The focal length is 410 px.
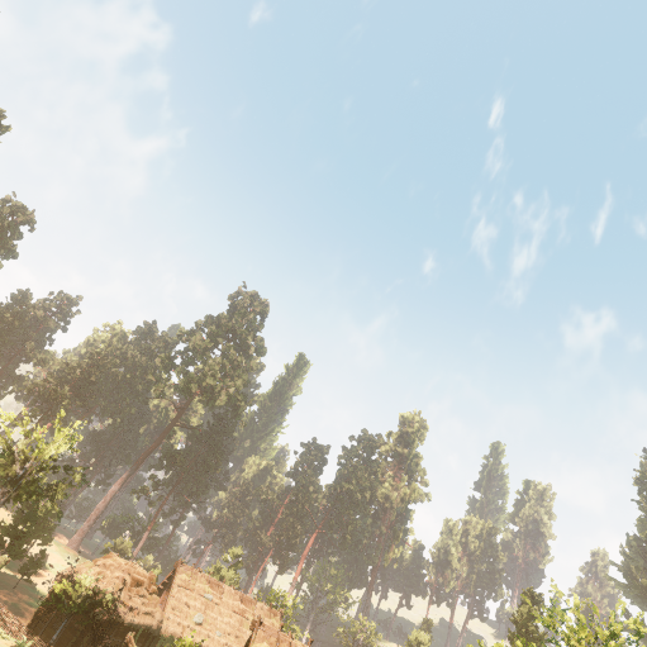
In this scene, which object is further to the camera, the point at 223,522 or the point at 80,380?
the point at 223,522

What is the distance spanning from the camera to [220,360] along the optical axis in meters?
73.9

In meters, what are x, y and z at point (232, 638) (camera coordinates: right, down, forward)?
(-8.37, 28.96, 35.61)

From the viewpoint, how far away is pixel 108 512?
7819 cm

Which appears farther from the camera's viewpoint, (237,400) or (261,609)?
(237,400)

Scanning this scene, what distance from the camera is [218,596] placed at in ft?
125

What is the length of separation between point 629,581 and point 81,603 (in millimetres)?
90041

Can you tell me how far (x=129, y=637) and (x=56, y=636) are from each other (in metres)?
5.57

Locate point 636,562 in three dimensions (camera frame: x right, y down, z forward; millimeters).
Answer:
(57780, 44418, 70837)

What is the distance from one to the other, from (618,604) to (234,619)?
32386mm

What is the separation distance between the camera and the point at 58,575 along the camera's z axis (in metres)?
29.7

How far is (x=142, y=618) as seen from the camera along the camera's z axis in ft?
101

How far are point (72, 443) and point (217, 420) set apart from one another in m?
37.7

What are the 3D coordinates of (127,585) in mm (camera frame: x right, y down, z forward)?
(-15401, 20645, 30972)

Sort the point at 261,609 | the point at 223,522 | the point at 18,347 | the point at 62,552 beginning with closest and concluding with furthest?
1. the point at 261,609
2. the point at 62,552
3. the point at 18,347
4. the point at 223,522

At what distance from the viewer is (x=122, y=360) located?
3003 inches

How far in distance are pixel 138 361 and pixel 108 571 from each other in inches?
1878

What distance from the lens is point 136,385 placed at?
74.3m

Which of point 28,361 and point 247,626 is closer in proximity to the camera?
point 247,626

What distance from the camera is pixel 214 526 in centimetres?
7656

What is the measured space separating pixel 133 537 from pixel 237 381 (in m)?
30.7

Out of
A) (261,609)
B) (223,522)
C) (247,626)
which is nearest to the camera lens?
(247,626)

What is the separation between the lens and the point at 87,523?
2407 inches
